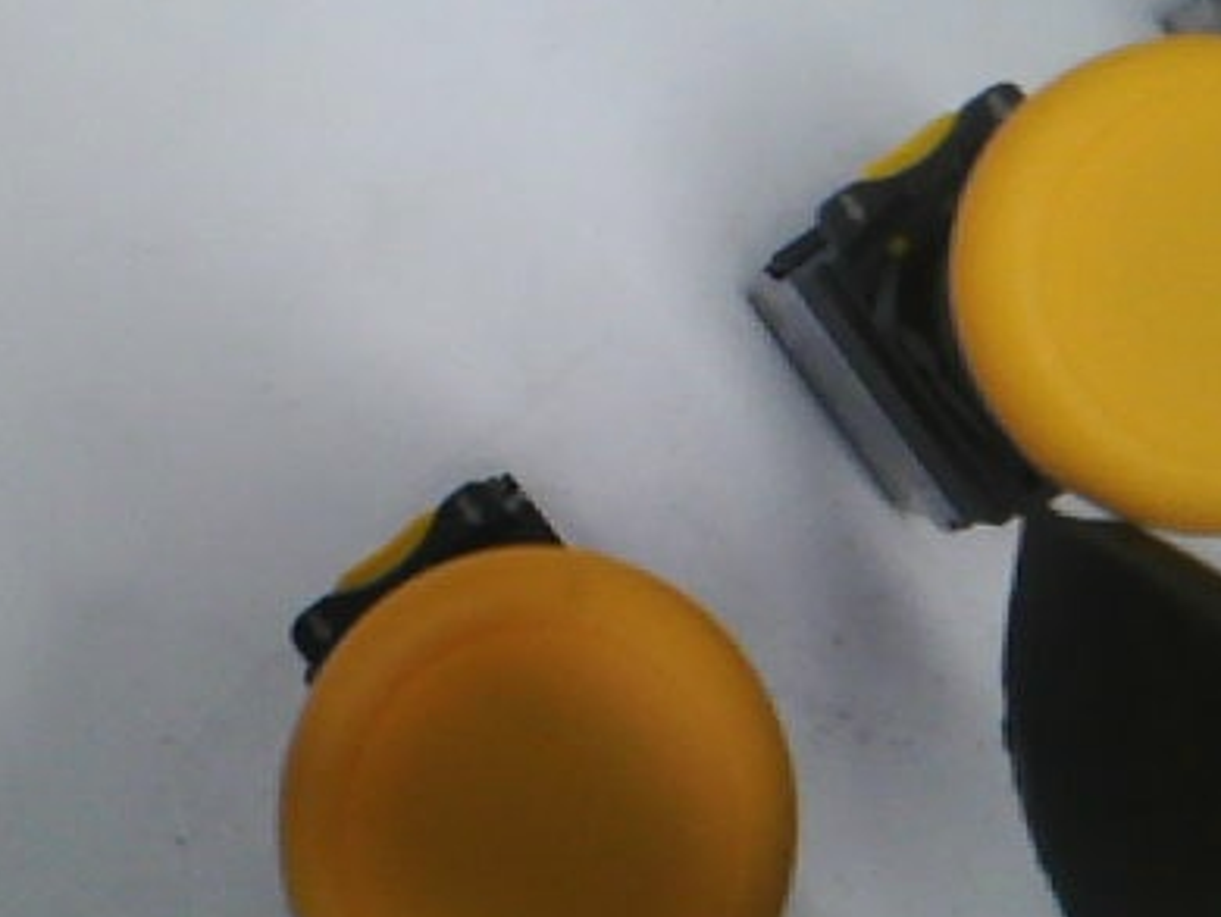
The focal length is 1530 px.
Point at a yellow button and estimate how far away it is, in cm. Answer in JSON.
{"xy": [543, 783], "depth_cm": 11.2}
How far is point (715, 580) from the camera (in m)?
0.188
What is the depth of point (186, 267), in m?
0.190
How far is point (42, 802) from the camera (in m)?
0.183
